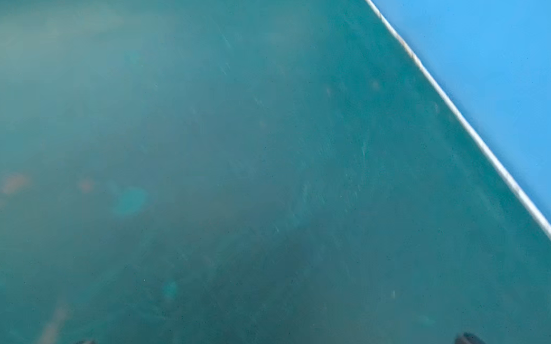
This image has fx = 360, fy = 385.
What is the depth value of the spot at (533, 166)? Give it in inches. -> 10.4 in
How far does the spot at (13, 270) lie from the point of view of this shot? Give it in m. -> 0.179 m
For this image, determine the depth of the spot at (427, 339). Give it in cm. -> 19.1 cm
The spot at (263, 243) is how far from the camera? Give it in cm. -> 20.4 cm
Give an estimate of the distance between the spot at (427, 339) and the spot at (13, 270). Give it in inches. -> 8.5 in
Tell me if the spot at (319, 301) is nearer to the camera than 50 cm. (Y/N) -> Y
